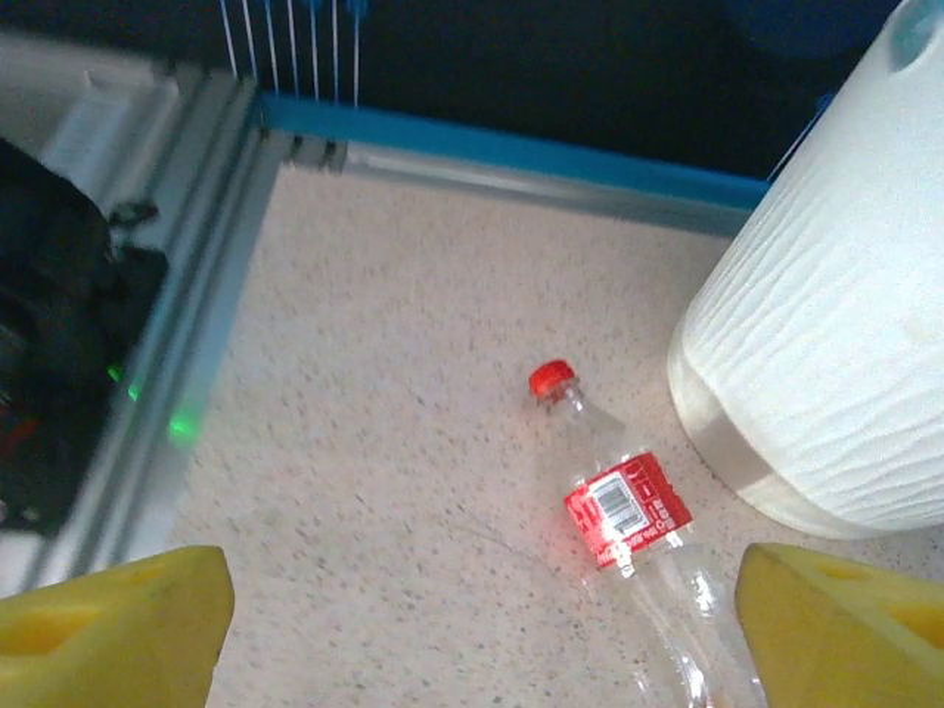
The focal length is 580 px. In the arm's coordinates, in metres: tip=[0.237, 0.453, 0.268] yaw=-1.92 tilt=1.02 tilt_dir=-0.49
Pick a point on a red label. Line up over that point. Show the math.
Red label: pixel (626, 509)
Where the gripper would land: (377, 668)
Error right in the picture ~ 0.127 m
Error up in the picture ~ 0.076 m
Picture right, in the arm's axes = (cos(yaw), sin(yaw)) = (cos(-1.92), sin(-1.92)) = (-0.342, -0.940)
Picture up, in the arm's axes = (-sin(yaw), cos(yaw)) = (0.940, -0.342)
Move = error right * picture right + error up * picture up = 0.127 * (-0.342, -0.940) + 0.076 * (0.940, -0.342) = (0.028, -0.145) m
Goal = tip + move = (0.237, 0.453) + (0.028, -0.145) = (0.265, 0.308) m
Distance to move = sqrt(0.028**2 + (-0.145)**2) = 0.148 m
Lined up to begin with (within 0.02 m)? 0.148 >= 0.02, so no
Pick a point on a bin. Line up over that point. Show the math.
Bin: pixel (826, 339)
Where the gripper would land: (377, 668)
Error right in the picture ~ 0.196 m
Error up in the picture ~ 0.133 m
Picture right, in the arm's axes = (cos(yaw), sin(yaw)) = (cos(-1.92), sin(-1.92)) = (-0.342, -0.940)
Picture up, in the arm's axes = (-sin(yaw), cos(yaw)) = (0.940, -0.342)
Move = error right * picture right + error up * picture up = 0.196 * (-0.342, -0.940) + 0.133 * (0.940, -0.342) = (0.058, -0.230) m
Goal = tip + move = (0.237, 0.453) + (0.058, -0.230) = (0.295, 0.223) m
Distance to move = sqrt(0.058**2 + (-0.230)**2) = 0.237 m
Lined up to begin with (within 0.02 m)? 0.237 >= 0.02, so no
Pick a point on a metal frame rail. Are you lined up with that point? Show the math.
Metal frame rail: pixel (193, 236)
Where the gripper would land: (377, 668)
Error right in the picture ~ -0.159 m
Error up in the picture ~ 0.284 m
Picture right, in the arm's axes = (cos(yaw), sin(yaw)) = (cos(-1.92), sin(-1.92)) = (-0.342, -0.940)
Picture up, in the arm's axes = (-sin(yaw), cos(yaw)) = (0.940, -0.342)
Move = error right * picture right + error up * picture up = -0.159 * (-0.342, -0.940) + 0.284 * (0.940, -0.342) = (0.321, 0.052) m
Goal = tip + move = (0.237, 0.453) + (0.321, 0.052) = (0.558, 0.505) m
Distance to move = sqrt(0.321**2 + 0.052**2) = 0.325 m
Lined up (within 0.02 m)? 0.325 >= 0.02, so no
